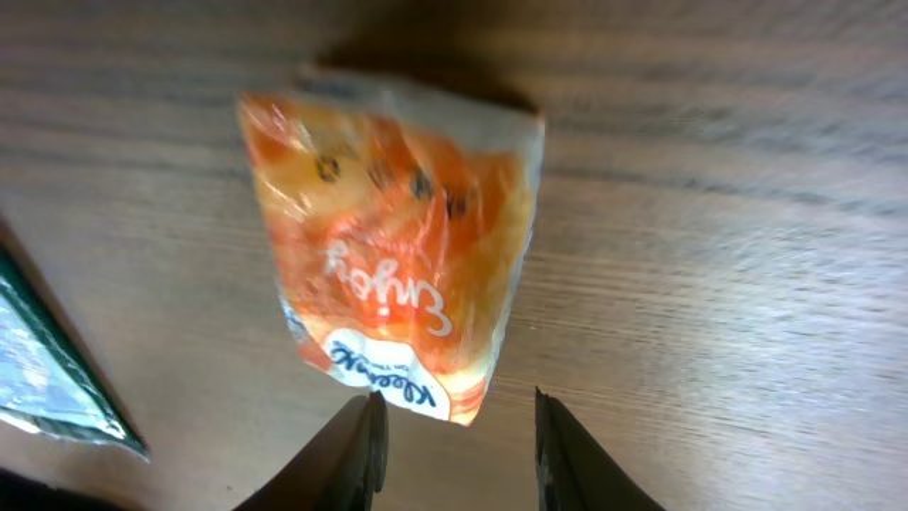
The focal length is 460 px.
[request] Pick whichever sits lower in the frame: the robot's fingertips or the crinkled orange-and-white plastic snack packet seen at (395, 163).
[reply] the robot's fingertips
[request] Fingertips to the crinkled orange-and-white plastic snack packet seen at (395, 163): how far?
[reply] 5.4 cm
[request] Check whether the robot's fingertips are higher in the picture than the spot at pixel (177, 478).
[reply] yes
